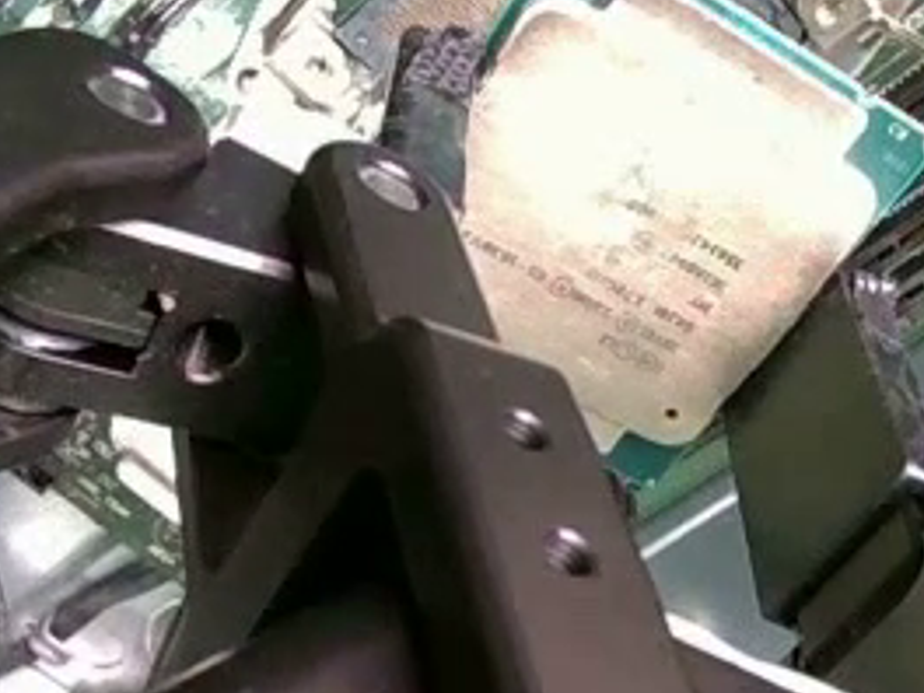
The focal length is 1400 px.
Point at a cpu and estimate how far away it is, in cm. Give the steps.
Pixel: (694, 225)
Endpoints: (474, 87), (803, 306)
Apparent size = √((803 − 474)² + (306 − 87)²) = 395 px
Real size ≈ 4.4 cm
Distance = focal length × real size / apparent size = 1400 × 4.4 / 395 = 15.6 cm
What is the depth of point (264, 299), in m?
0.108
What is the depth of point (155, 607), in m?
0.332
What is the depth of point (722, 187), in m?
0.147
